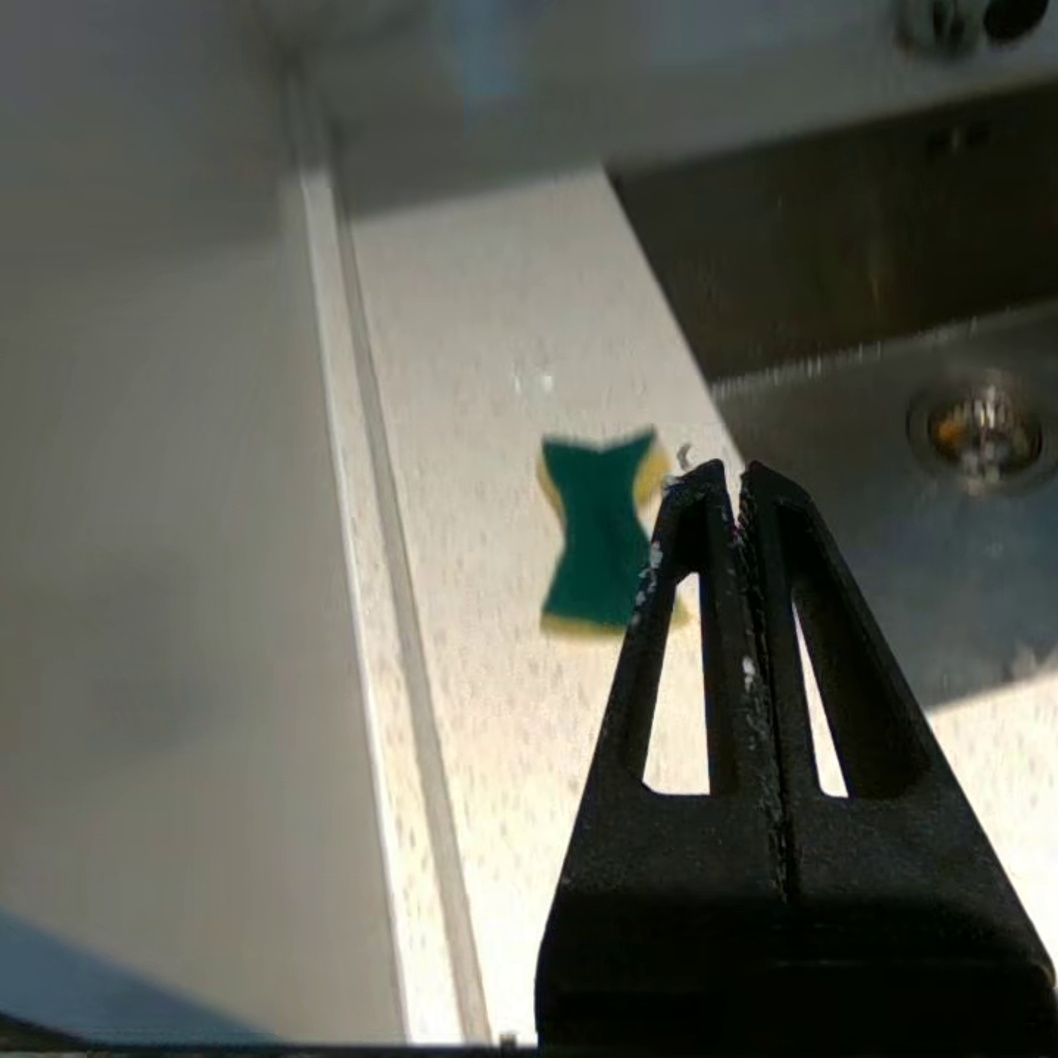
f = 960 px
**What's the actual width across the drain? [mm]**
108 millimeters.

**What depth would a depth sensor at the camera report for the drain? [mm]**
711 millimeters.

